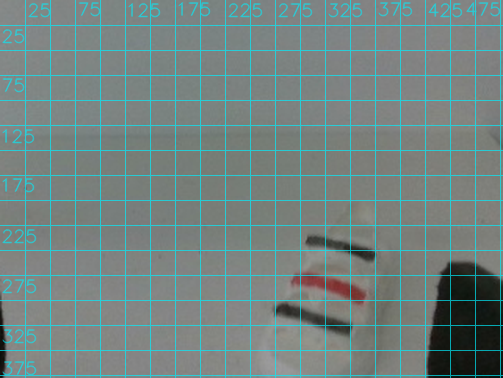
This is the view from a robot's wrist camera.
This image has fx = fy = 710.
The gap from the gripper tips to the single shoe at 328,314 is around 25 centimeters.
